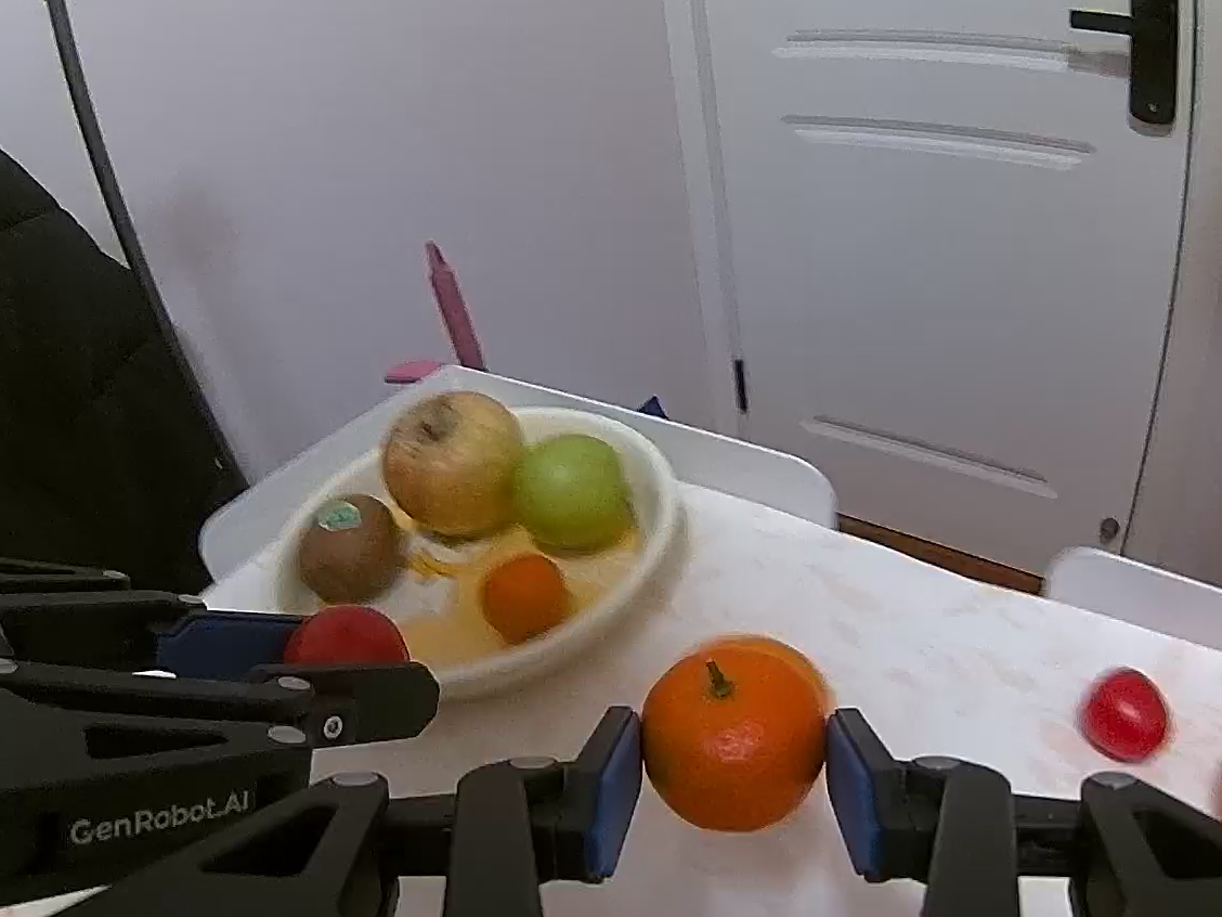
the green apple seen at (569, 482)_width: 53 mm
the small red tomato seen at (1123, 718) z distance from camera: 252 mm
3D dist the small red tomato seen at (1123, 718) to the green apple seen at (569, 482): 245 mm
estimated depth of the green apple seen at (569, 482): 349 mm
